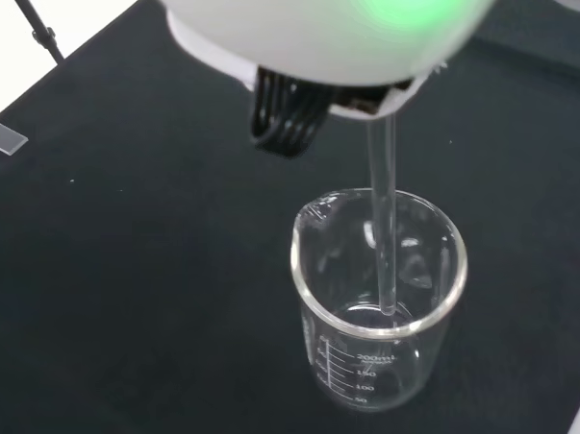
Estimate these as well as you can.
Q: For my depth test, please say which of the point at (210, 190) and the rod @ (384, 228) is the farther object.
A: the point at (210, 190)
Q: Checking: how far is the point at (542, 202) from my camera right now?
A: 35.5 cm
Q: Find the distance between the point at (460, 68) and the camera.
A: 42.9 cm
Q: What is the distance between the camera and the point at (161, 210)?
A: 37.7 cm
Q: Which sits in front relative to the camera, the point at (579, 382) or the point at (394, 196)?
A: the point at (394, 196)
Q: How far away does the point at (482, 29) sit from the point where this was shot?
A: 45.3 cm
